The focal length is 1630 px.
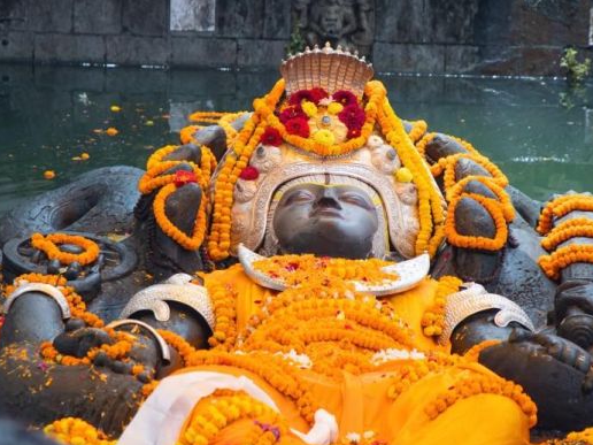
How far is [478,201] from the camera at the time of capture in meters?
6.51

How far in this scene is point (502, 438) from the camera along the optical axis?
191 inches

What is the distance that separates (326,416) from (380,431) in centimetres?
18

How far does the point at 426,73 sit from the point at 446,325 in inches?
330

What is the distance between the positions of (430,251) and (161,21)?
26.6 ft

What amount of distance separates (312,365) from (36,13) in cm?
948

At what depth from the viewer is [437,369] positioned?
17.2ft

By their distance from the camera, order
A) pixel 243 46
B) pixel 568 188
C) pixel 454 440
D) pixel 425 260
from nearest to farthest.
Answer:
pixel 454 440 < pixel 425 260 < pixel 568 188 < pixel 243 46

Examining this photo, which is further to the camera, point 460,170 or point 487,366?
point 460,170

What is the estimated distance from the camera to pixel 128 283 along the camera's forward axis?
22.0 feet

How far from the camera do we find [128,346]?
5453 mm

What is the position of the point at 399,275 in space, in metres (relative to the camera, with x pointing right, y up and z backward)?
(0.38, -0.19, -6.01)

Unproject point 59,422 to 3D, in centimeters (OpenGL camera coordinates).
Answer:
(-73, -62, -504)

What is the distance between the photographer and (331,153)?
6.54 meters

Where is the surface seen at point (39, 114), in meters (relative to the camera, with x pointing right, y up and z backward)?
(-1.93, 0.81, -12.24)

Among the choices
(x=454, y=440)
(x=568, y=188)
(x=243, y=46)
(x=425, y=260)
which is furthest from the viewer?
(x=243, y=46)

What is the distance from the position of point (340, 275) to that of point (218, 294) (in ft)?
1.53

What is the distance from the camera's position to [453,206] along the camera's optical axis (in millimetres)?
6522

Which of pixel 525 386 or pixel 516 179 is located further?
pixel 516 179

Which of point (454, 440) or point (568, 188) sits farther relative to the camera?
point (568, 188)

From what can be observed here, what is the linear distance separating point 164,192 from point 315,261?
2.70 feet

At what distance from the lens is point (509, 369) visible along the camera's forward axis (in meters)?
5.13

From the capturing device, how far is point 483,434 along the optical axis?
15.9 feet
